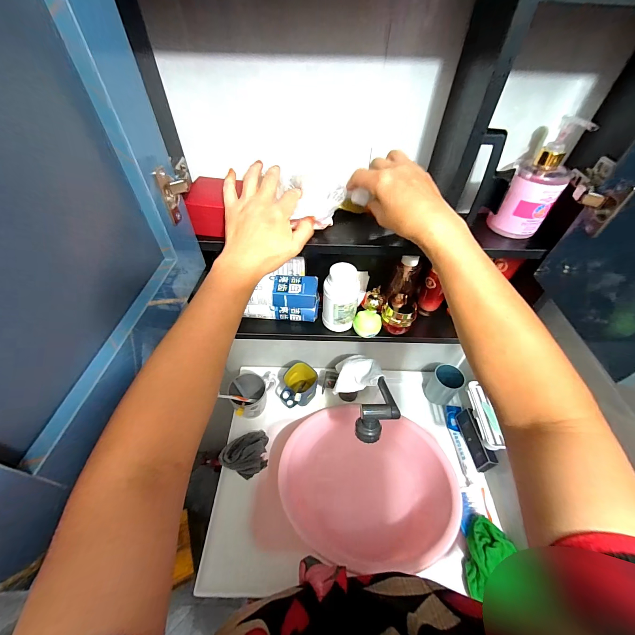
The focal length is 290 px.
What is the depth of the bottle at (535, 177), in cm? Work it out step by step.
Opposite edges: (579, 117), (504, 237)
Real size ≈ 18.7 cm
Size in the image = √((579 - 504)² + (237 - 117)²) = 142 px
Distance = focal length · real size / size in the image = 290 · 18.7 / 142 = 38.2 cm
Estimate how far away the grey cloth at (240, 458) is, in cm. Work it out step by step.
Opposite edges: (218, 460), (267, 460)
Real size ≈ 11.2 cm
Size in the image = 267 - 218 = 49 px
Distance = focal length · real size / size in the image = 290 · 11.2 / 49 = 66.3 cm
